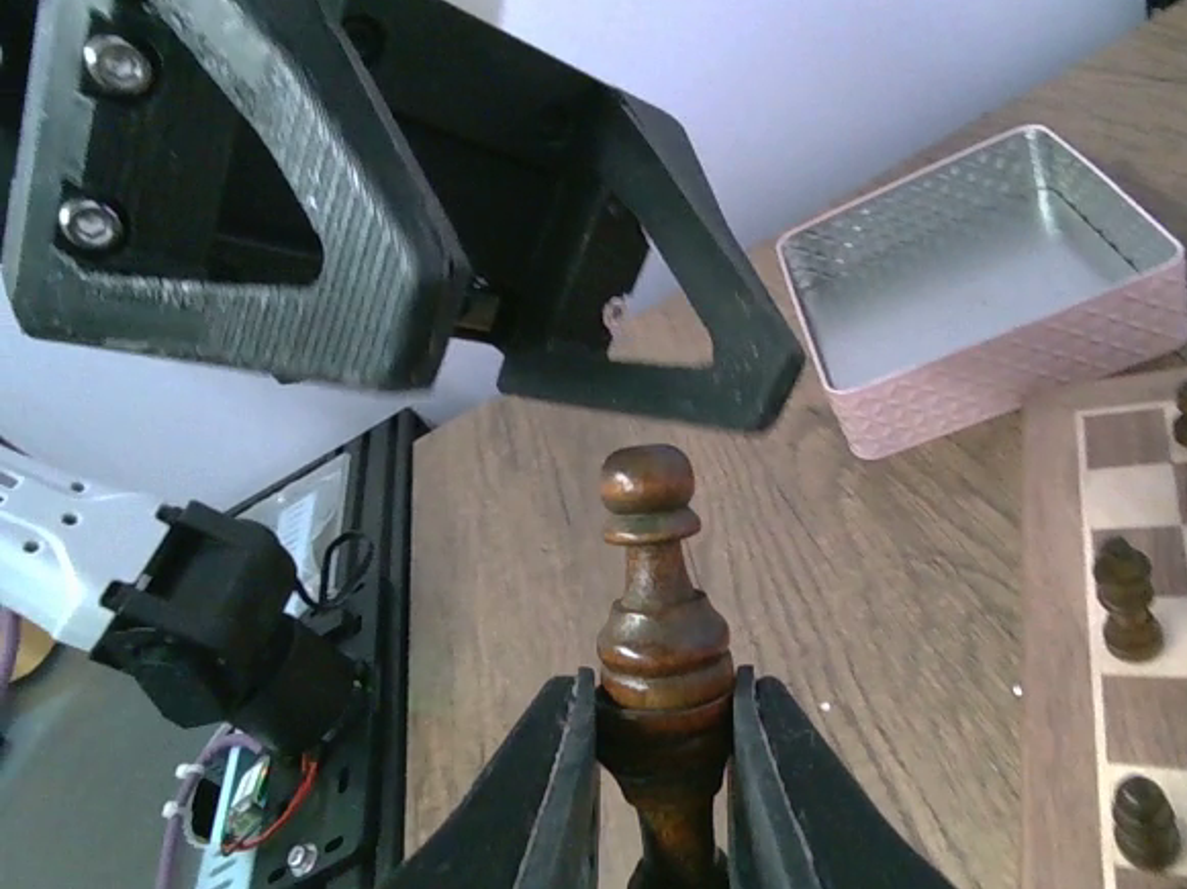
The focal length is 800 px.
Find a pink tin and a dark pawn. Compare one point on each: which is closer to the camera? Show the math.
Pink tin: pixel (995, 276), depth ~ 47.2 cm
Dark pawn: pixel (1147, 832), depth ~ 21.3 cm
Compare the depths: 21.3 < 47.2
Closer to the camera: dark pawn
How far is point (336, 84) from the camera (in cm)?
8.7
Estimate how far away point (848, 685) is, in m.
0.338
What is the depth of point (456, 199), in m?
0.160
